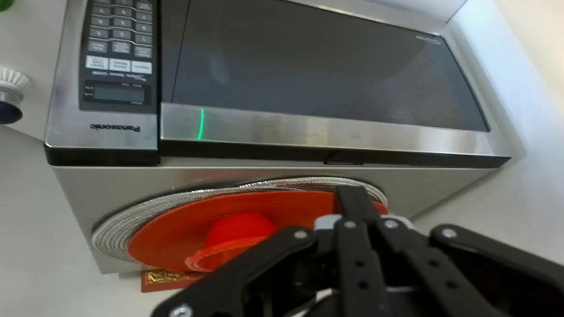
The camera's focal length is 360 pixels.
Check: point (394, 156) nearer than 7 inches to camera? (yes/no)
No
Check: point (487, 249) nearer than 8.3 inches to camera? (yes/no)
Yes
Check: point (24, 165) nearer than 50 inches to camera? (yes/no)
Yes
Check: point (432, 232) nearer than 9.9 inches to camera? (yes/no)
Yes
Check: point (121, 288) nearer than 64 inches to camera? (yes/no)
Yes
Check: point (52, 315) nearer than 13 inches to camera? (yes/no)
No
